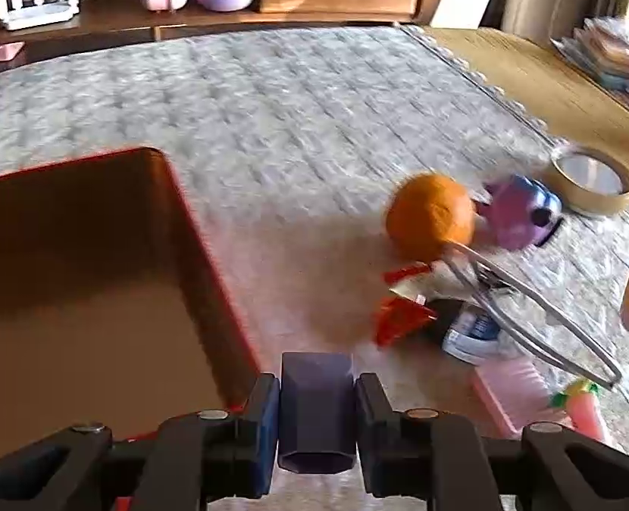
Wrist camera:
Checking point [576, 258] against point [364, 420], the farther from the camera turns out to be point [576, 258].
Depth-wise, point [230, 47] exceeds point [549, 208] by 24.8 cm.
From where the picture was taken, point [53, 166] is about 28.6 cm away.
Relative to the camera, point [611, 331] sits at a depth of 31.1 cm.
